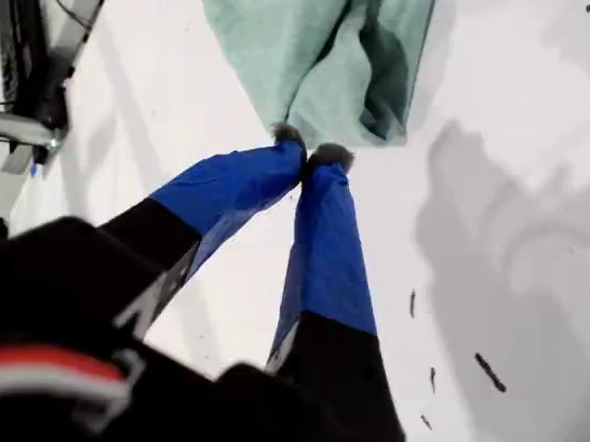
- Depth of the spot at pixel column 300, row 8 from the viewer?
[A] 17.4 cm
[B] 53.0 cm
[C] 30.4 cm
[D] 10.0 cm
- C
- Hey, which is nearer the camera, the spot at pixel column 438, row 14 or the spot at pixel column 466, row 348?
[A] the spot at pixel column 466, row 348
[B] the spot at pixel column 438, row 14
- A
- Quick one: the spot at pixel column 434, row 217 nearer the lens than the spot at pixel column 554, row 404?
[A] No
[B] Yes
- A
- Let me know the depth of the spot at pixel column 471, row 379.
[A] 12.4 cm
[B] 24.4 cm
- B
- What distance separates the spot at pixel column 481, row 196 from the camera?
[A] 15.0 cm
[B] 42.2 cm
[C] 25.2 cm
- C
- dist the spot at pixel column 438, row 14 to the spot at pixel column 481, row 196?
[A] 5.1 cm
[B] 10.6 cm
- B
